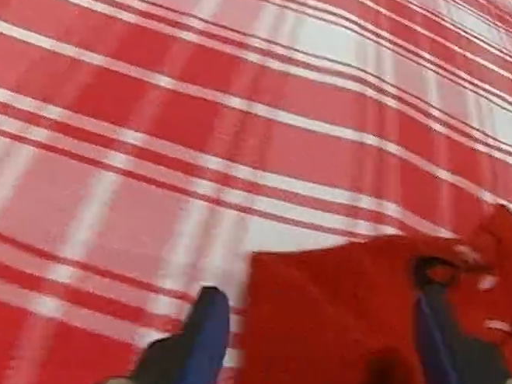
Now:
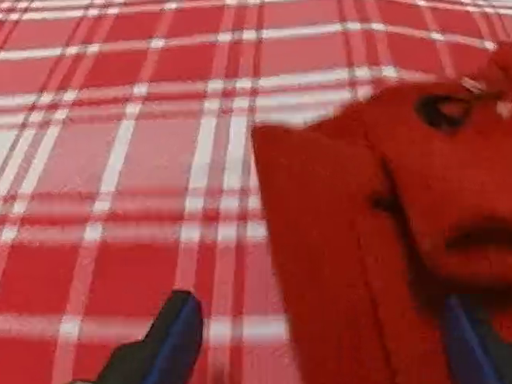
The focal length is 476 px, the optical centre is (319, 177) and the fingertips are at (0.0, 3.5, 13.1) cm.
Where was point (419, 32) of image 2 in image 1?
[428, 164]
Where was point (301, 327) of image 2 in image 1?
out of view
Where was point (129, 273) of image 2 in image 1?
[80, 368]
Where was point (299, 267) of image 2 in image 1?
out of view
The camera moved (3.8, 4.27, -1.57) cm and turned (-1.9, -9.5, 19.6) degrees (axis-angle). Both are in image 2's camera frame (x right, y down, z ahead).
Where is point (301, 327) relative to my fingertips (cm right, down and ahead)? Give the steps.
Same point in image 1: out of view, so can't triangulate
Depth by eye ≈ 14.7 cm
Right of the camera ≈ -0.6 cm
Down from the camera ≈ 4.8 cm
Offset = (right, down, depth) − fingertips = (-0.6, 4.8, 14.7) − (0.0, 3.5, 13.1) = (-0.6, 1.3, 1.6) cm
Is that point where the fingertips would close? maybe
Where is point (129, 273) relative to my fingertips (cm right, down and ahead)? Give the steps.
Same point in image 1: (80, 368)
Lens distortion: too large to triangulate
Depth by eye ≈ 16.1 cm
Right of the camera ≈ -6.9 cm
Down from the camera ≈ 3.5 cm
Offset = (right, down, depth) − fingertips = (-6.9, 3.5, 16.1) − (0.0, 3.5, 13.1) = (-6.9, 0.0, 3.0) cm
Is that point where the fingertips would close? no
